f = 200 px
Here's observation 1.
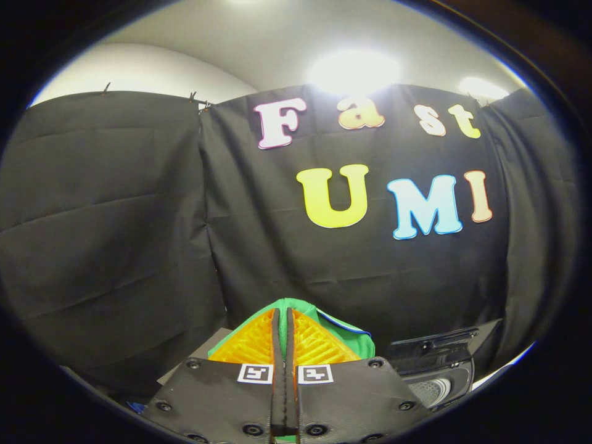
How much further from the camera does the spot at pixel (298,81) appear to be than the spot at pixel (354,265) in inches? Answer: I'd say 46.8 inches.
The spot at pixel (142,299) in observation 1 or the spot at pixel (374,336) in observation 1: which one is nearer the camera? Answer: The spot at pixel (142,299) in observation 1, I think.
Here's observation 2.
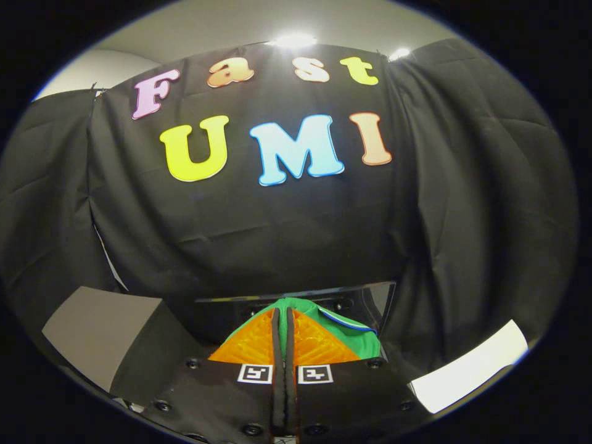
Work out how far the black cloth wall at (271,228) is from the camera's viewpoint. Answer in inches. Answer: 34.0 inches.
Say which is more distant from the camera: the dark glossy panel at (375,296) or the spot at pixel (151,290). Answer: The spot at pixel (151,290) is more distant.
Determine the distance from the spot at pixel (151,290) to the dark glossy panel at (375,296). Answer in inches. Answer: approx 41.2 inches
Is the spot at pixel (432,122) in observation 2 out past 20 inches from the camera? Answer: yes
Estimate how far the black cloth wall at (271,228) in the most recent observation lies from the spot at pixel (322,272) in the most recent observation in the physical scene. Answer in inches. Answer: Roughly 13.9 inches.
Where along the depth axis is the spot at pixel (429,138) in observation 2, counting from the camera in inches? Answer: 29.6 inches, roughly.
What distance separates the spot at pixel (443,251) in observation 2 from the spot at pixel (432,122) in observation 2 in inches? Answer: Roughly 28.7 inches in a straight line.
